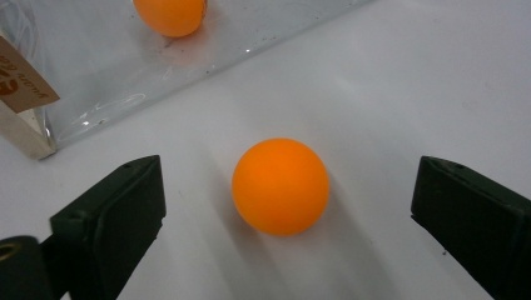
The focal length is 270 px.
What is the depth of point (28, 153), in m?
0.13
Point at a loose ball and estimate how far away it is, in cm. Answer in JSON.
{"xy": [281, 186], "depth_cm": 9.7}
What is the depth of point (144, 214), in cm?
7.4
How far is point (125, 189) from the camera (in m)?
0.07
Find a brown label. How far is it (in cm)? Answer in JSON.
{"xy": [21, 75], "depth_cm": 10.8}
